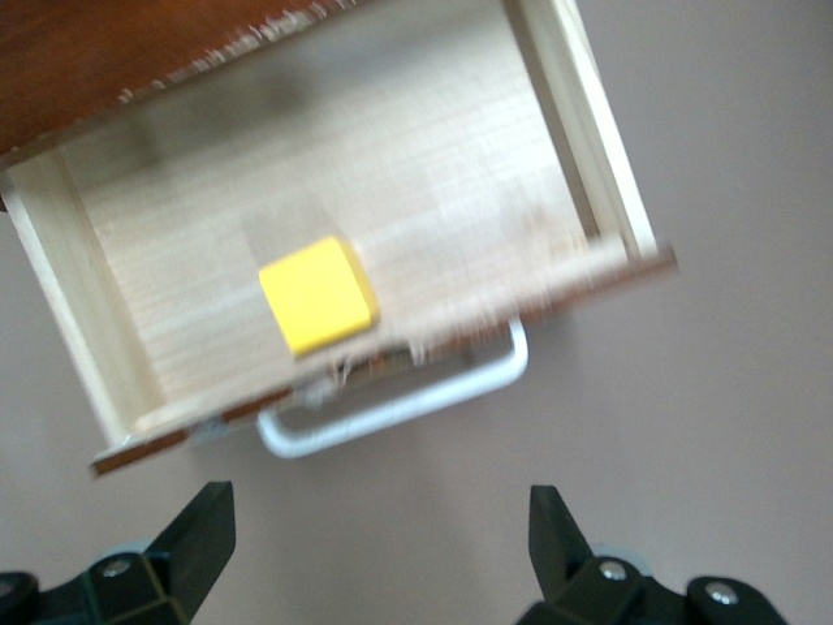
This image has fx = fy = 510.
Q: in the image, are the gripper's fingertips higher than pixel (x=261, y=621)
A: yes
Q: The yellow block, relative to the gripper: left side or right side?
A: left
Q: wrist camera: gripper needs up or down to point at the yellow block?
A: up
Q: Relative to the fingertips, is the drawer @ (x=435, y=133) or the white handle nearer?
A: the white handle
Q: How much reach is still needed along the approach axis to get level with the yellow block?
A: 0.116 meters
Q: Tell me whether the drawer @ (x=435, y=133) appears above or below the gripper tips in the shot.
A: above
